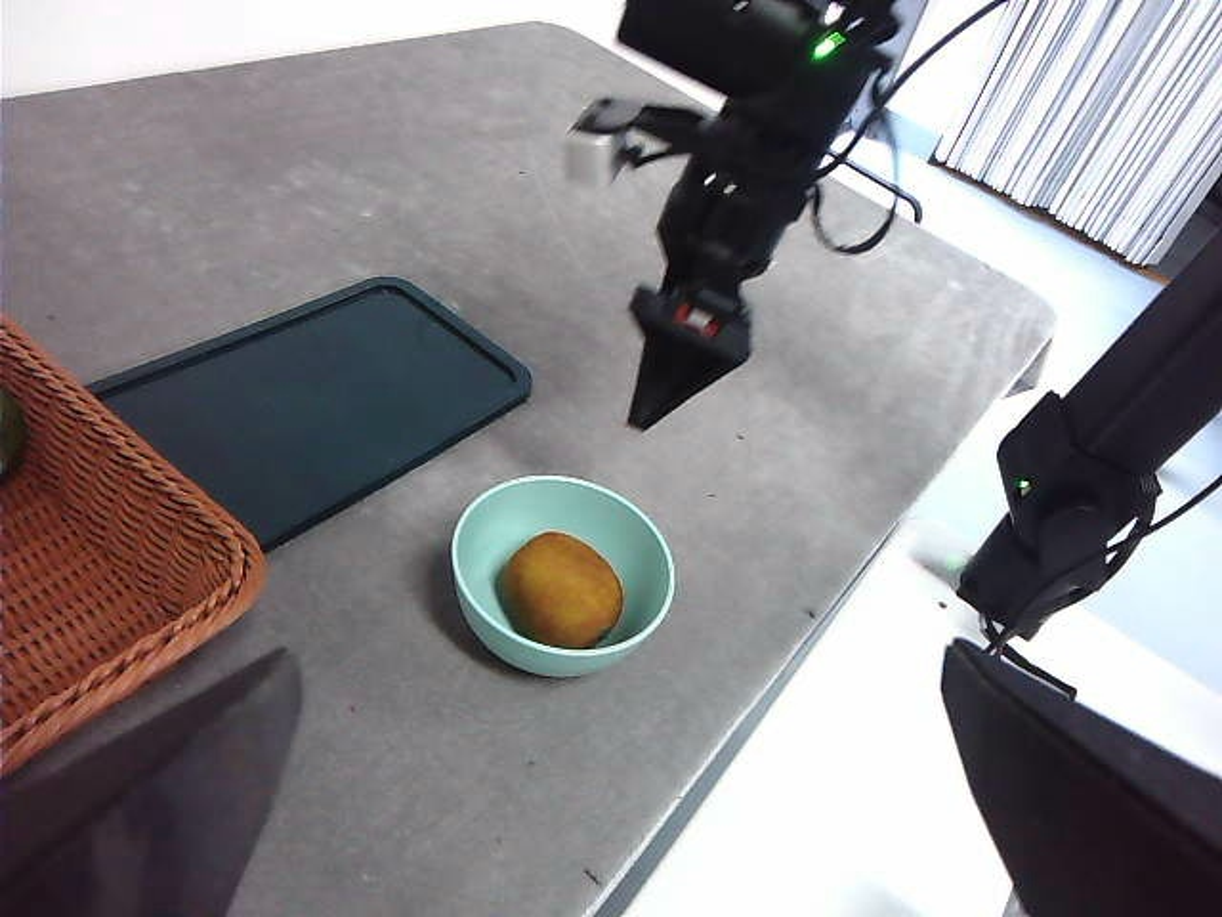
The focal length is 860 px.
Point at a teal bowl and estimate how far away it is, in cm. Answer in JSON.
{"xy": [487, 595], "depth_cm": 48.6}
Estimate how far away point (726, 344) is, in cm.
46.6
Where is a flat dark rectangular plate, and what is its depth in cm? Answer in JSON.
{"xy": [308, 405], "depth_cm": 56.4}
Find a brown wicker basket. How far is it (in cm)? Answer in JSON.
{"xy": [105, 554], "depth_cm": 44.4}
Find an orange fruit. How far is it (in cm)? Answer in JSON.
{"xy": [558, 587], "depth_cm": 46.1}
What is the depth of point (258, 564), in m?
0.401
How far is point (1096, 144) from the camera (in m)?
3.137
